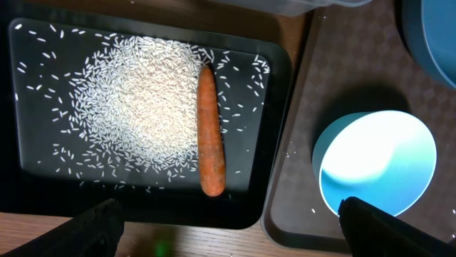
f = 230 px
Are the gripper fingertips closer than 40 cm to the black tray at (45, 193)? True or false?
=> True
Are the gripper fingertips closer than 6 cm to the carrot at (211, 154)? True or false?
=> False
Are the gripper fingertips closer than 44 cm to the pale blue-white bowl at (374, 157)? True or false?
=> True
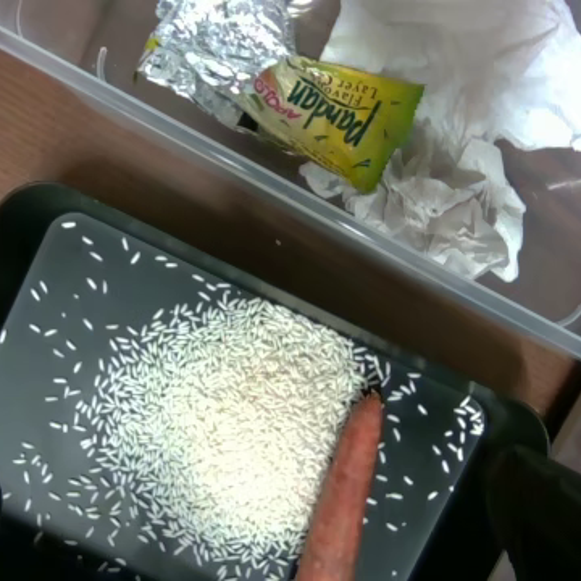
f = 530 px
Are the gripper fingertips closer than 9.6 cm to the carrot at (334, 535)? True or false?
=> False
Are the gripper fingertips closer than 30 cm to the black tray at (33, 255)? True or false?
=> True
